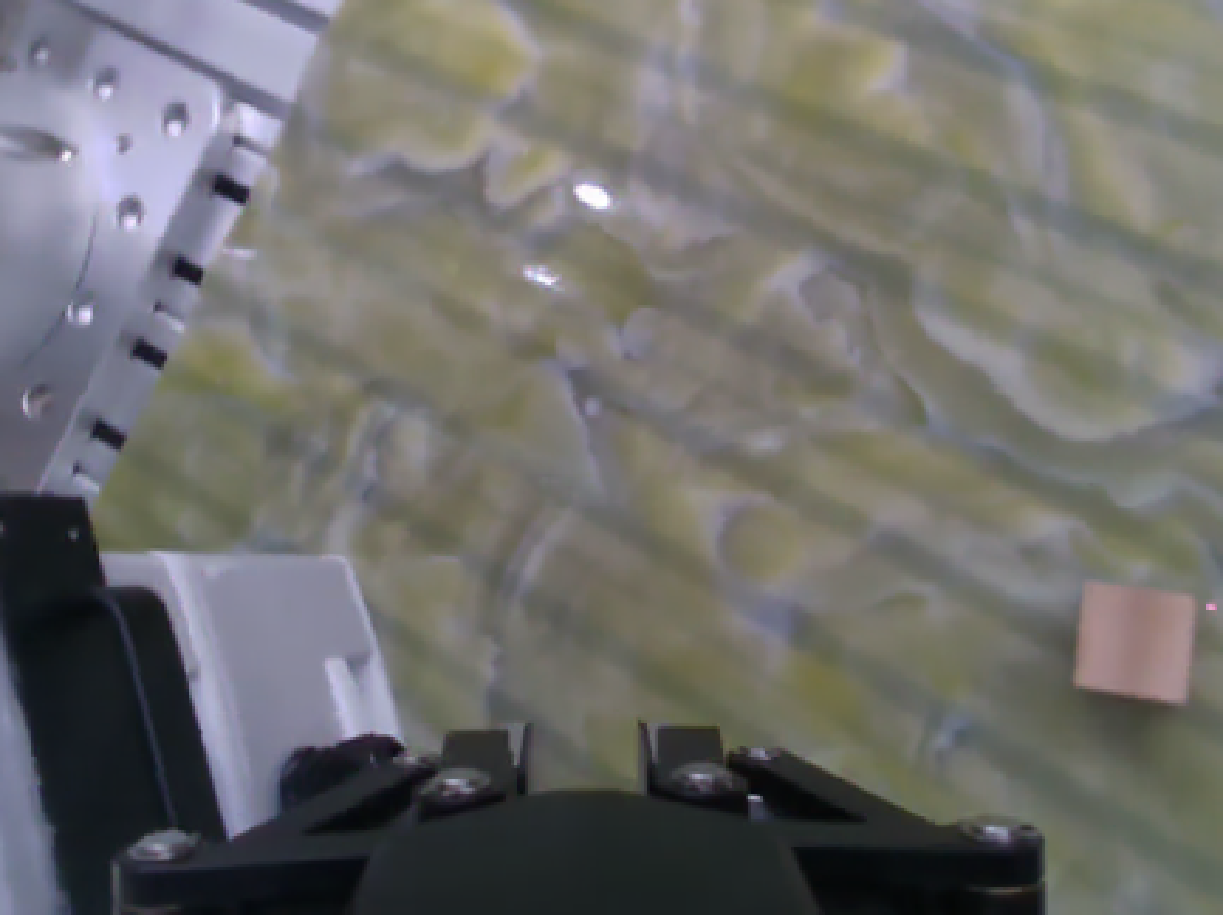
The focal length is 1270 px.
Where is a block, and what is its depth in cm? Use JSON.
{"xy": [1139, 622], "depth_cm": 36.3}
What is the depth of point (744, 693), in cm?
43.3
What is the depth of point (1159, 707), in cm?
38.4
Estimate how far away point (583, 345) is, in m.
0.473
